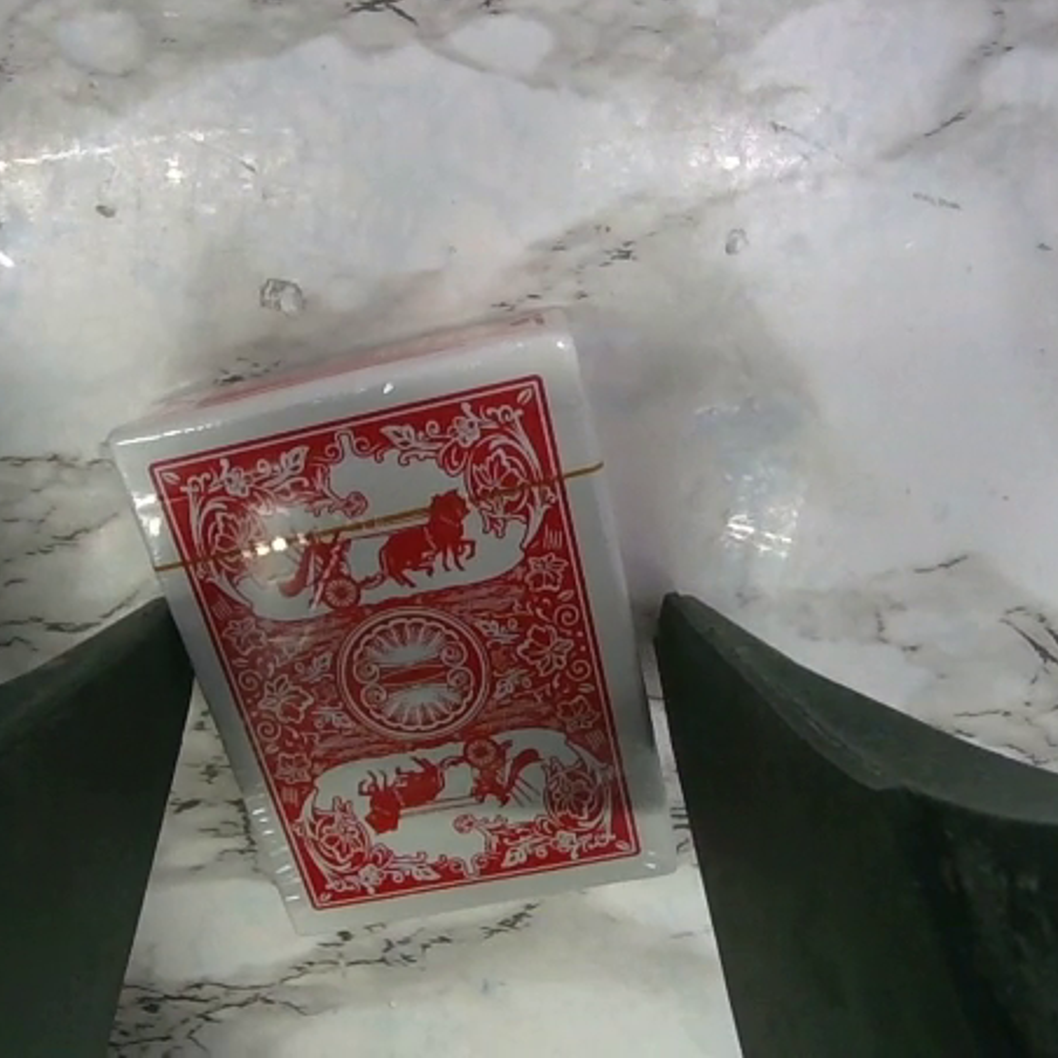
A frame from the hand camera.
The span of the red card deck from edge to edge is 62 mm.
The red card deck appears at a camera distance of 124 mm.
